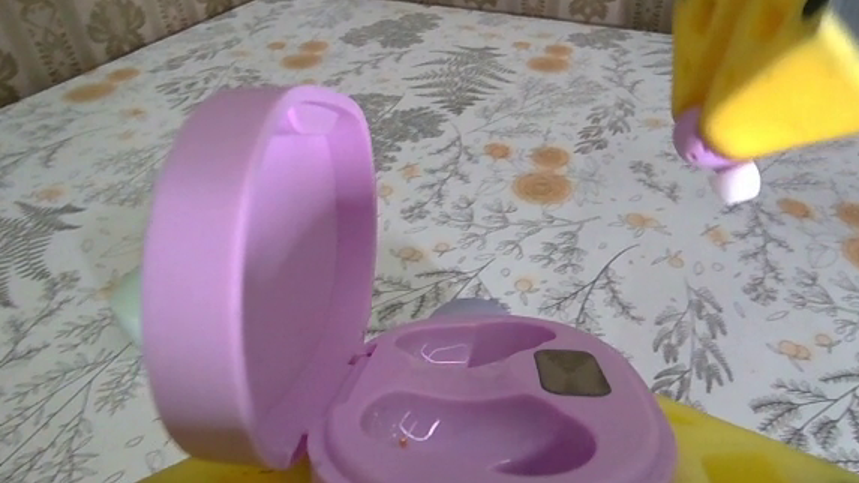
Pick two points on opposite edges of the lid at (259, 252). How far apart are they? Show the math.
True span ≈ 3.6 cm
Endpoints: (243, 462), (272, 89)
Apparent span = √((272 − 243)² + (462 − 89)²) = 374 px
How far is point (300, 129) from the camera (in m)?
0.078
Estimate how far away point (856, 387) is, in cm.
26.0
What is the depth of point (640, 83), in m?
0.531
